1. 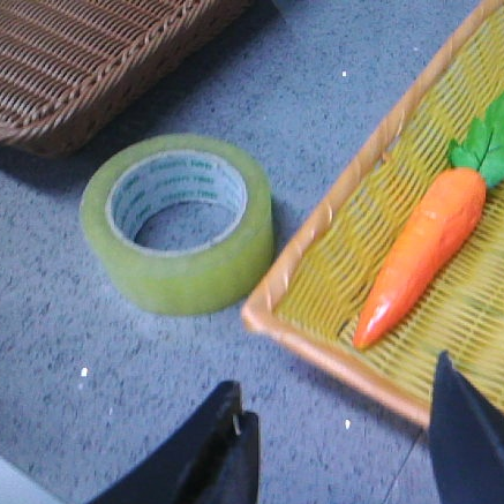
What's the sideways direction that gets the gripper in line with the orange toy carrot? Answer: right
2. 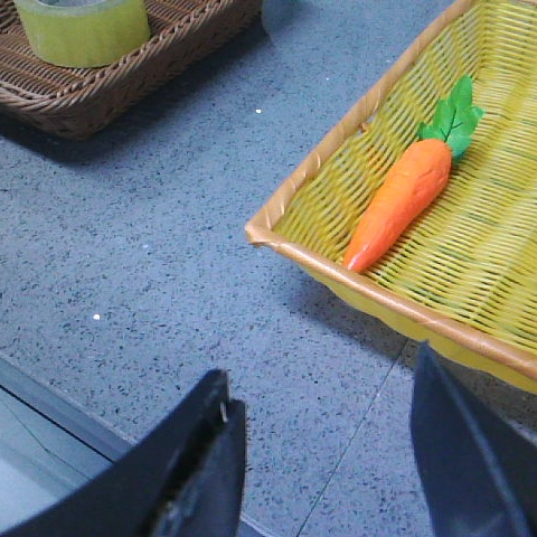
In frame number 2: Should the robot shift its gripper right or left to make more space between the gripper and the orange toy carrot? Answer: left
